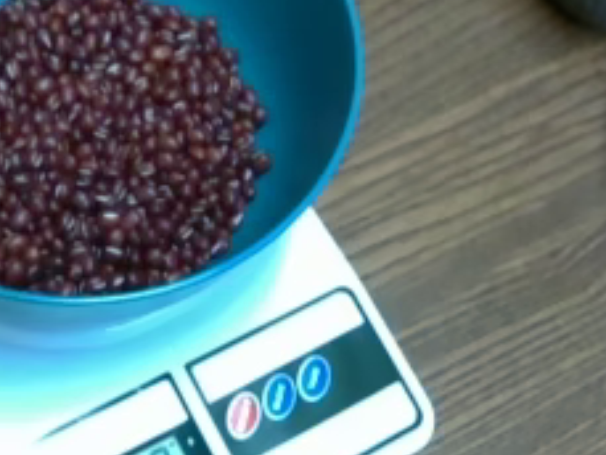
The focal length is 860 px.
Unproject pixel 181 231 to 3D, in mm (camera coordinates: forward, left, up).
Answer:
(277, 40, -1)

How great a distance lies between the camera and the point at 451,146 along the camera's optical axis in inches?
15.14

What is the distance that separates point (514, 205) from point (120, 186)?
0.574ft

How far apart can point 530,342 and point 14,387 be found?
197mm

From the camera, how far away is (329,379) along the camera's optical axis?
30.8cm

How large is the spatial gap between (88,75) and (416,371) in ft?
0.535

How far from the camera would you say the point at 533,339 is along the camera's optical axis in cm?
35.4

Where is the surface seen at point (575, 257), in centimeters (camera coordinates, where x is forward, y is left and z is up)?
(37.5, -10.6, -1.3)

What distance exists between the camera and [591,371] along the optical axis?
0.355 metres

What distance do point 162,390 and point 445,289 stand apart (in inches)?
4.91

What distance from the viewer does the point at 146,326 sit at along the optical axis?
290mm

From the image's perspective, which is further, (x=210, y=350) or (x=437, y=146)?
(x=437, y=146)

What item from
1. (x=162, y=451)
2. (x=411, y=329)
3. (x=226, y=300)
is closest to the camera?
(x=162, y=451)

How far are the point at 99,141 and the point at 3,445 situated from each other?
0.107 metres

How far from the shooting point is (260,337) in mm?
305

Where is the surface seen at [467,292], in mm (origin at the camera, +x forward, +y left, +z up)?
(357, -61, -26)

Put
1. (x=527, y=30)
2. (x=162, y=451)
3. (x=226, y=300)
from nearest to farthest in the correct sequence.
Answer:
(x=162, y=451) < (x=226, y=300) < (x=527, y=30)

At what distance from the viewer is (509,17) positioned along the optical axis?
423mm

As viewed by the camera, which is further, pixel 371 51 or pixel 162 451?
pixel 371 51

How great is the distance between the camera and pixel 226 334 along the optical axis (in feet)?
0.989

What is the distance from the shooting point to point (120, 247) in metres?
0.270

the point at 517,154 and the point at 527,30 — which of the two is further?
the point at 527,30

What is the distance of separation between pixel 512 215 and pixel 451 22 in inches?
3.80
